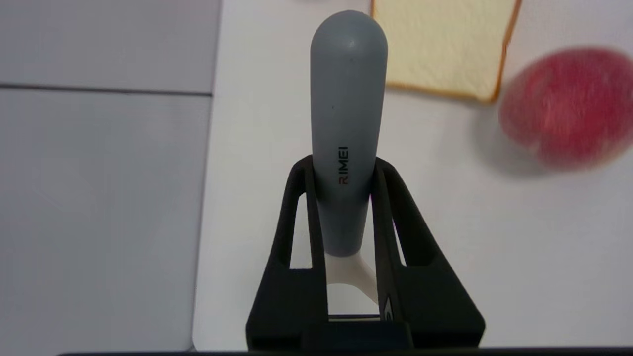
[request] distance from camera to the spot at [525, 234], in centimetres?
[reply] I'd say 25.0 cm.
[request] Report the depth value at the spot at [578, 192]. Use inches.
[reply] 9.0 in, roughly.
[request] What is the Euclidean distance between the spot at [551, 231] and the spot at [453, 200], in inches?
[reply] I'd say 2.9 in.
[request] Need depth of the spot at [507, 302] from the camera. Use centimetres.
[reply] It's 26.6 cm away.
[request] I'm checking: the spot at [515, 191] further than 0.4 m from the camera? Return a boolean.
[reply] False
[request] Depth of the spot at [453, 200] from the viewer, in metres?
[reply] It's roughly 0.270 m from the lens.
